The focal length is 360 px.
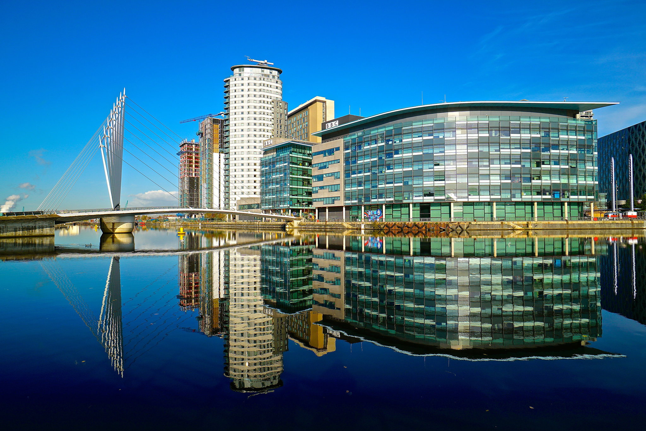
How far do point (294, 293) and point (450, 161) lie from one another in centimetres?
6886

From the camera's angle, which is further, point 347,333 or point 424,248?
point 424,248

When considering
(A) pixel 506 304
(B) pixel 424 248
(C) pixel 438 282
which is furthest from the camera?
(B) pixel 424 248

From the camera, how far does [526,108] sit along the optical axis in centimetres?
7562

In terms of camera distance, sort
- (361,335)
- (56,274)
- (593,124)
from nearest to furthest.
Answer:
(361,335) < (56,274) < (593,124)

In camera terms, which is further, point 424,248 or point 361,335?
point 424,248

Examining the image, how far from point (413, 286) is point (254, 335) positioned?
8.81 metres

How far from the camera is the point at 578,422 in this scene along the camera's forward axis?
5.12 meters

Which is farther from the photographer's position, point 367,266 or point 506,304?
point 367,266

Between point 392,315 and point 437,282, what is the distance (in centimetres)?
603

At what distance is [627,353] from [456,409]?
5145 mm

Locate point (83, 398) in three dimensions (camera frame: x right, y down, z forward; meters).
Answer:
(-3.95, 3.01, 5.95)

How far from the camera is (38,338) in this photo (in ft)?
30.2

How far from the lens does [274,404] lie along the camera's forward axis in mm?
5797

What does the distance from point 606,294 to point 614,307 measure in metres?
2.32

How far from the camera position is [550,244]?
3803 centimetres

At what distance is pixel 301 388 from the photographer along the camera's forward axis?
641 centimetres

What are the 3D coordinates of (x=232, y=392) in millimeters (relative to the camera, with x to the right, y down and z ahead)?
(-1567, 3077, 6250)

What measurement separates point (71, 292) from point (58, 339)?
24.8 ft

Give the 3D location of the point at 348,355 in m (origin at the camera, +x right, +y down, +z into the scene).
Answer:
(0.56, 3.13, 8.09)

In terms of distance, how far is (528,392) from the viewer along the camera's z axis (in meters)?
6.04

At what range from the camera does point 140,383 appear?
21.3 feet

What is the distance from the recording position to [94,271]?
73.4ft
